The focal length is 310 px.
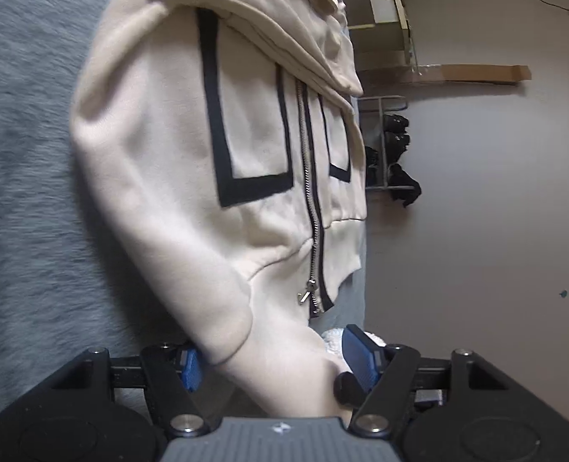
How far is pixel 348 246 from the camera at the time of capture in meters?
0.44

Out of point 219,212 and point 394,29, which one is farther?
point 394,29

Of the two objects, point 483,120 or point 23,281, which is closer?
point 23,281

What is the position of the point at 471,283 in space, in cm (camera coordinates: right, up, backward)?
(96.4, -25.1, -139.9)

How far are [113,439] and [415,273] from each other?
63.69 inches

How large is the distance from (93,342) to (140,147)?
77mm

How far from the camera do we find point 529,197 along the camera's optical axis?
1284 mm

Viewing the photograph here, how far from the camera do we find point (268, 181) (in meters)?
0.22

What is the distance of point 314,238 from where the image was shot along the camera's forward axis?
0.30 m

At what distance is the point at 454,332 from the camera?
1447 millimetres

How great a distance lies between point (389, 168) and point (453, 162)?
1.201 feet

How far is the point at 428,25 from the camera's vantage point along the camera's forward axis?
4.287 feet

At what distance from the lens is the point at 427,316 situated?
1492mm

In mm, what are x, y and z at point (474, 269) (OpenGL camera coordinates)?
(967, -176, -1388)

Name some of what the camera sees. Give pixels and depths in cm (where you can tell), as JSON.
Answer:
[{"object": "cream zip-up hoodie", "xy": [202, 147], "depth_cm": 15.2}, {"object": "grey fleece blanket", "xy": [4, 159]}]

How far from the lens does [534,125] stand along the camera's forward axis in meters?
1.24

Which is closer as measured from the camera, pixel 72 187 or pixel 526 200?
pixel 72 187

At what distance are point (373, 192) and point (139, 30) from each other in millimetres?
1523
